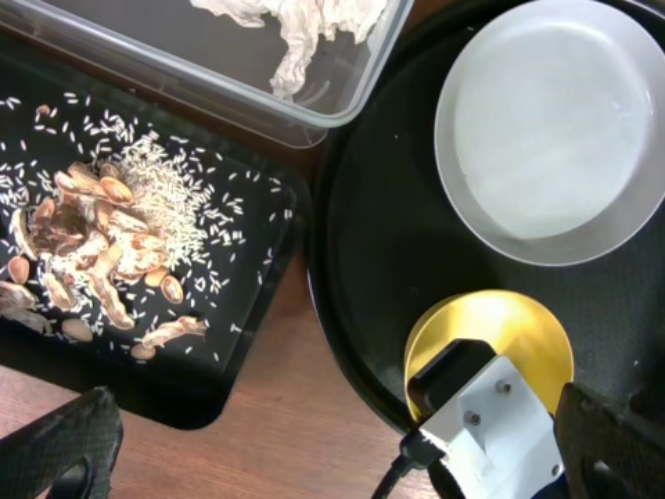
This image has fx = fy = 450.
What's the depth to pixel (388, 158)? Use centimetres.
32.8
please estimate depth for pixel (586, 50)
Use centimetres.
32.9
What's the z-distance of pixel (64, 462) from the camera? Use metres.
0.077
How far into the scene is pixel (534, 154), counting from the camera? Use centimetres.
33.5
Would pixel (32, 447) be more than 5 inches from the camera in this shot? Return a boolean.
false
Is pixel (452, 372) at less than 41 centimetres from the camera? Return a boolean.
true
